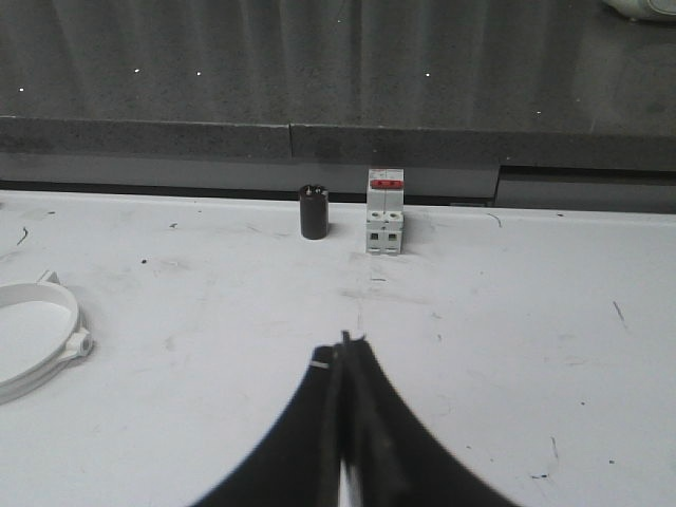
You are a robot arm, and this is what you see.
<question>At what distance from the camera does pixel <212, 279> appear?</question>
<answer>~496 millimeters</answer>
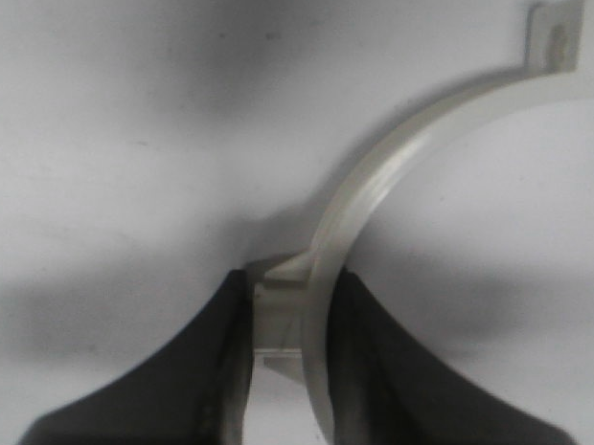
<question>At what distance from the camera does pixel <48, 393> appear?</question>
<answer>~126 millimeters</answer>
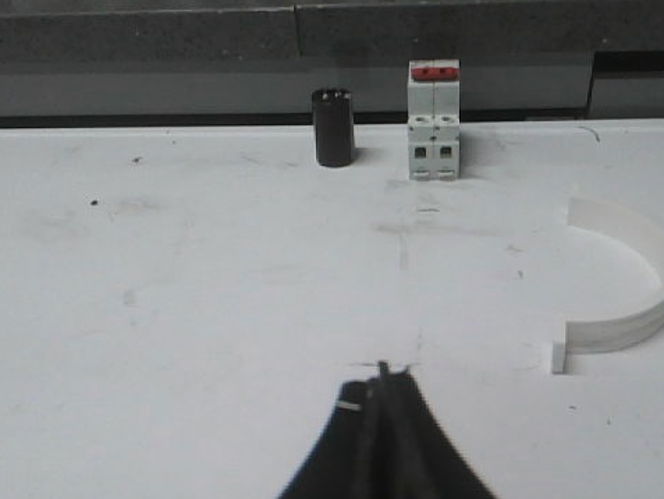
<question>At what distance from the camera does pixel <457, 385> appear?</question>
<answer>~323 millimeters</answer>
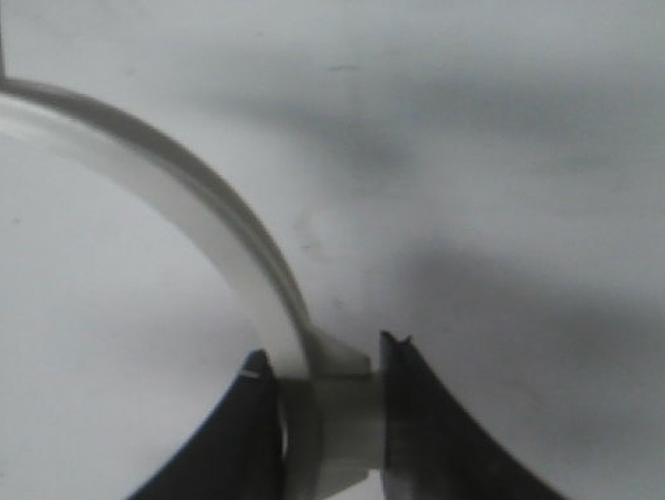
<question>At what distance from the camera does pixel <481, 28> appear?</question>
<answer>~193 millimeters</answer>
